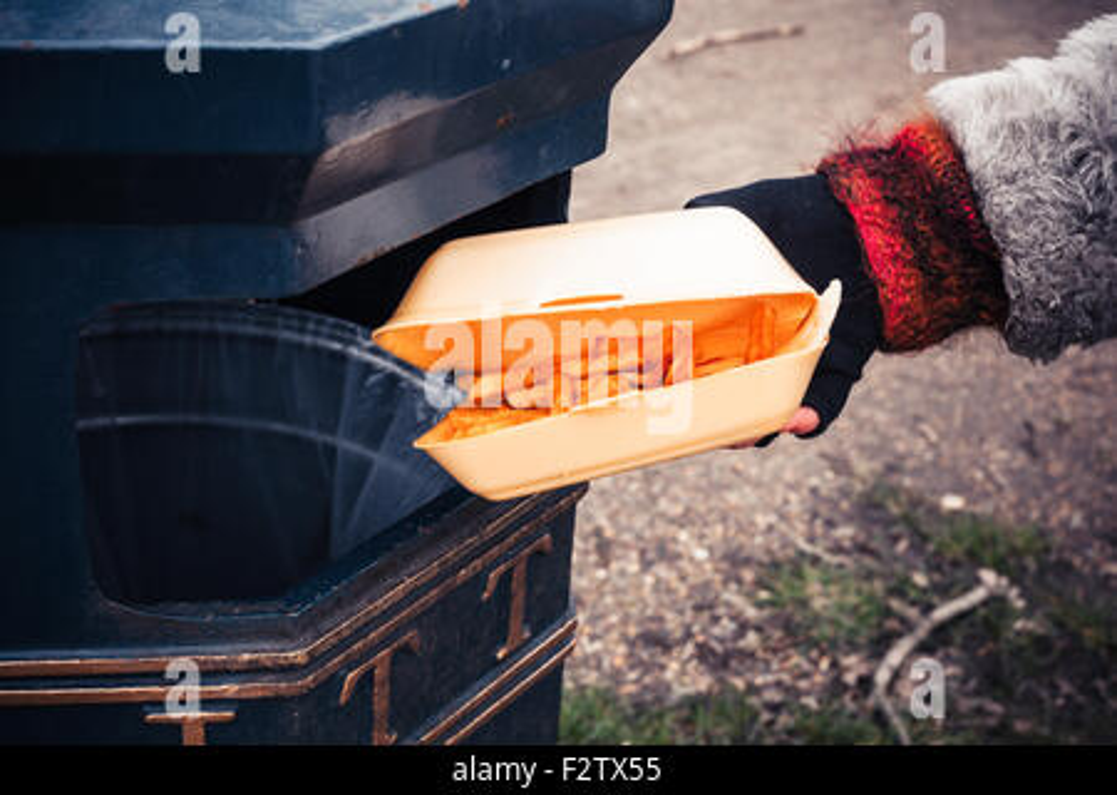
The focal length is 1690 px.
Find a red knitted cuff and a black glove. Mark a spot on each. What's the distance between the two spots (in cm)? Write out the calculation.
Red knitted cuff: pixel (922, 234), depth ≈ 86.1 cm
Black glove: pixel (817, 267), depth ≈ 90.1 cm
Difference in the image plane ≈ 4.9 cm
Depth difference = 90.1 − 86.1 = 4.0 cm
Total distance = √(difference in the image plane² + depth difference²) = √(4.9² + 4.0²) = 6.3 cm
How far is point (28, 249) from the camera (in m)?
0.67
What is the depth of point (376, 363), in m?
0.94
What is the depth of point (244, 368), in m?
1.00
